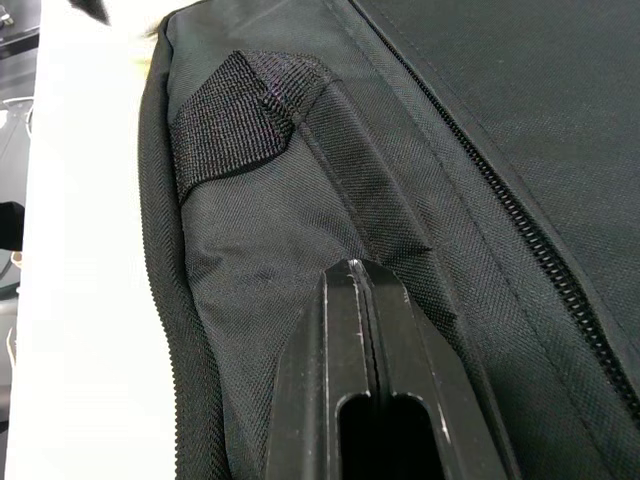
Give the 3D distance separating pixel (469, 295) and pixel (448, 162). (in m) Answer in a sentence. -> The distance from pixel (469, 295) to pixel (448, 162) is 0.039 metres.
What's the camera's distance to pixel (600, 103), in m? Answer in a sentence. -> Looking through the camera, pixel (600, 103) is about 0.116 metres away.
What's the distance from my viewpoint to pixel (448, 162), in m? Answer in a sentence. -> In this image, the depth of pixel (448, 162) is roughly 0.106 metres.
